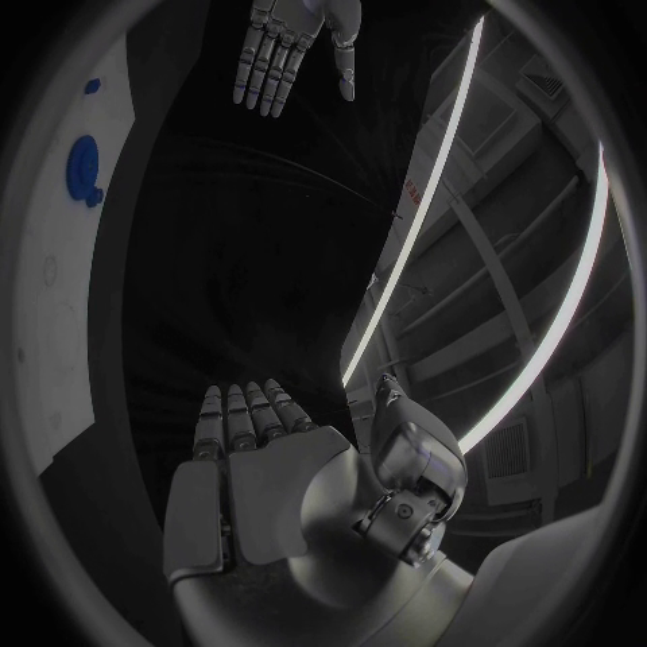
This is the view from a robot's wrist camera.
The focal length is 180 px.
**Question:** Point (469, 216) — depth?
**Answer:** 140.1 centimeters.

